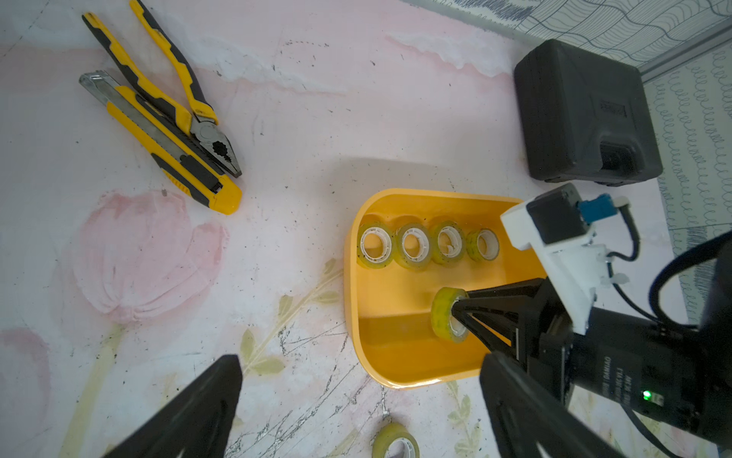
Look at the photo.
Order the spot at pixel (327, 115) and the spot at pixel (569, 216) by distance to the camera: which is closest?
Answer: spot at pixel (569, 216)
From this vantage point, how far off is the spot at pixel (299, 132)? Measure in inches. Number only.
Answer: 11.3
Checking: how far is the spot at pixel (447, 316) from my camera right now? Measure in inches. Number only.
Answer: 10.6
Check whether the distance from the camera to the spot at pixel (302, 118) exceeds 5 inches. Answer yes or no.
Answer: Yes
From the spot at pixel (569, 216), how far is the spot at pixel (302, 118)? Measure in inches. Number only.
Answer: 10.3
